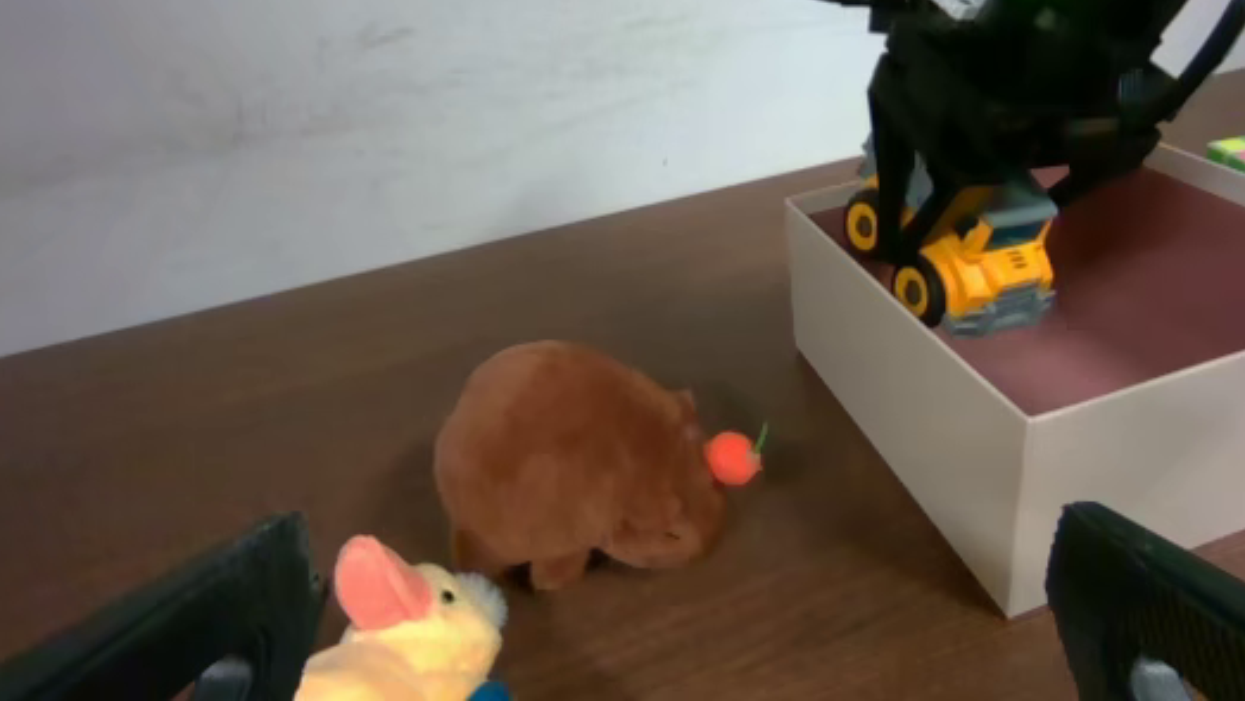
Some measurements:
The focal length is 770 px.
Of the left or right border of the picture, which does the yellow plush at 416,652 sit away from?
Right
Cropping away the lower part of the picture bit by bit, which of the yellow plush at 416,652 or the brown plush at 571,443 is the last to remain?
The brown plush
